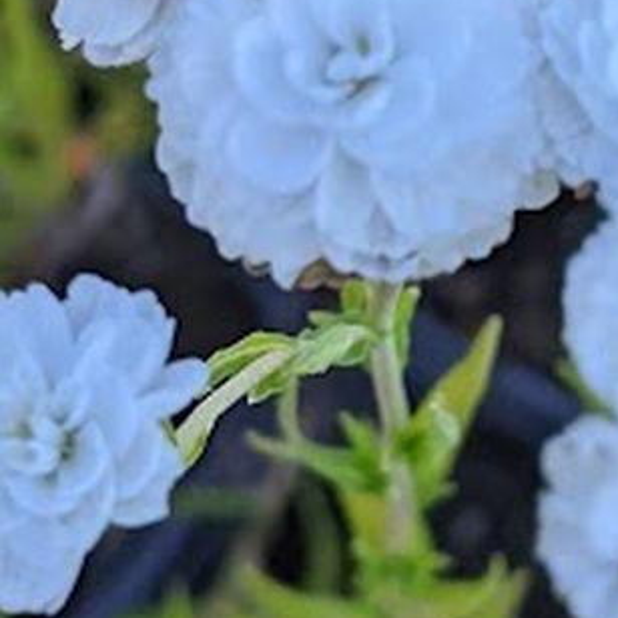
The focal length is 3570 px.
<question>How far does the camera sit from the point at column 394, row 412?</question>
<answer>~17 centimetres.</answer>
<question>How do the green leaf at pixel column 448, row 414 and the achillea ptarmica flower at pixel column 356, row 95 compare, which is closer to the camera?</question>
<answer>The achillea ptarmica flower.</answer>
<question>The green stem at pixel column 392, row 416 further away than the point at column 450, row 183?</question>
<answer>Yes.</answer>
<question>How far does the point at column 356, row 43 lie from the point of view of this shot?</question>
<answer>~15 centimetres.</answer>
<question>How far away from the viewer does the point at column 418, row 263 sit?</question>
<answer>~15 centimetres.</answer>
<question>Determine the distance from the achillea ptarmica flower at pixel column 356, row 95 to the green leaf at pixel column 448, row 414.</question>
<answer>~3 centimetres.</answer>
